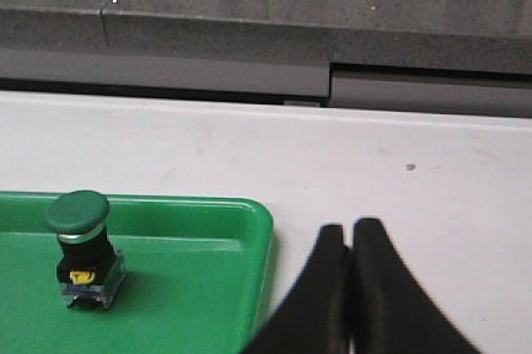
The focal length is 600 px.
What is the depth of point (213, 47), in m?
0.609
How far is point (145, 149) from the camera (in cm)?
57.3
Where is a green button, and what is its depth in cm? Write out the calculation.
Pixel: (75, 212)
Opposite edges: (47, 212), (107, 212)
Size in pixels = 107 - 47 = 60 px
Physical size: about 3.6 cm
Distance from the camera = focal length * physical size / size in pixels = 600 * 3.6 / 60 = 36.0 cm
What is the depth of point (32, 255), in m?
0.461
